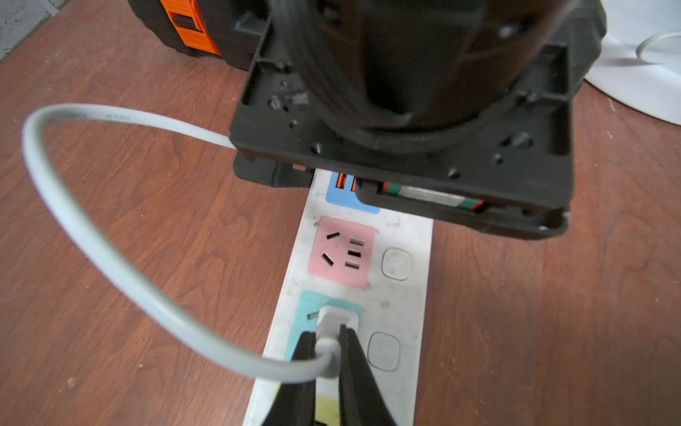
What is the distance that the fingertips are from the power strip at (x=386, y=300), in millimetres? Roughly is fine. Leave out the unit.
45
